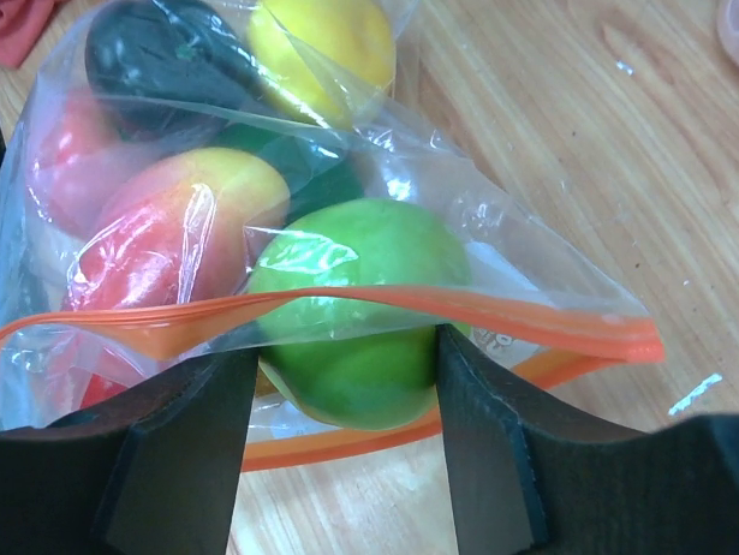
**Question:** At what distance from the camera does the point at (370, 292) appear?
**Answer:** roughly 0.120m

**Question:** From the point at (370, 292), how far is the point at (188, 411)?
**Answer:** roughly 0.053m

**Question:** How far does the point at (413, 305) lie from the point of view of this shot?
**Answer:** roughly 0.122m

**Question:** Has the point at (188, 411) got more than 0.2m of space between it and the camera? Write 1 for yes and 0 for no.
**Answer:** 0

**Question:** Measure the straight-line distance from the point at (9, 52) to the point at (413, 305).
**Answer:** roughly 0.383m

